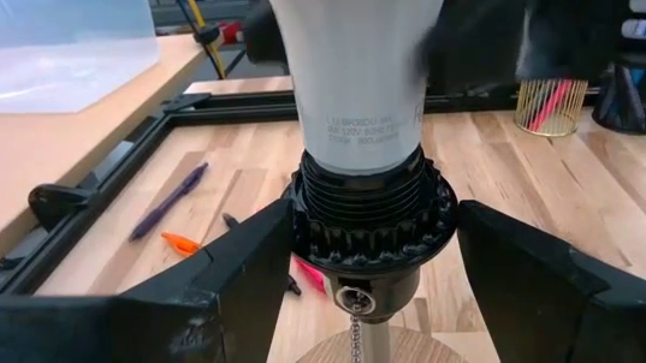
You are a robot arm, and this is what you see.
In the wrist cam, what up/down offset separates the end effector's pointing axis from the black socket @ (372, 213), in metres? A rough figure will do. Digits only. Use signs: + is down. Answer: -0.01
